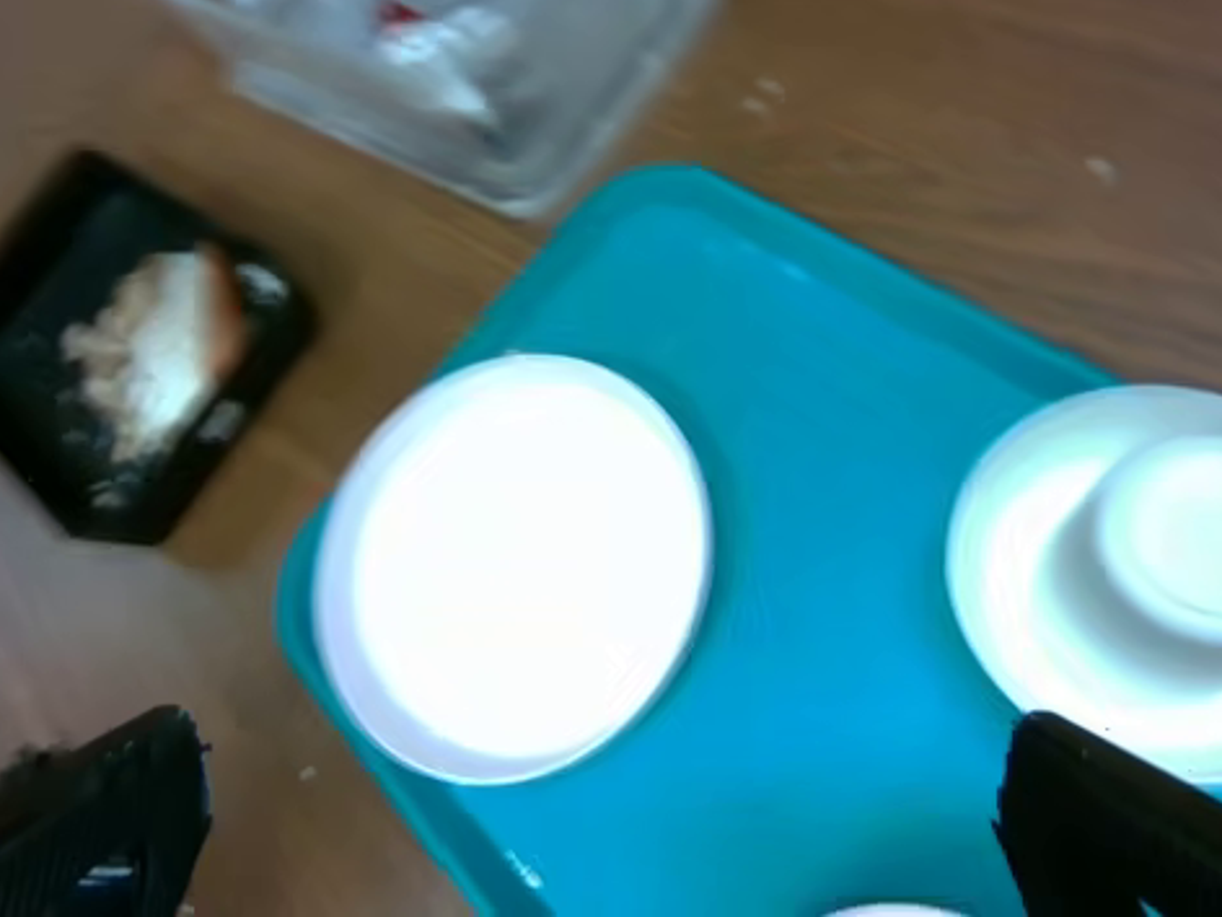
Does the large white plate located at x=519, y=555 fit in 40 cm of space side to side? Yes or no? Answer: yes
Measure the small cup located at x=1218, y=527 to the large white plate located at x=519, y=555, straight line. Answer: Somewhere around 25.4 cm.
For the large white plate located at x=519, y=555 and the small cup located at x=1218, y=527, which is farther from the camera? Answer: I'd go with the large white plate.
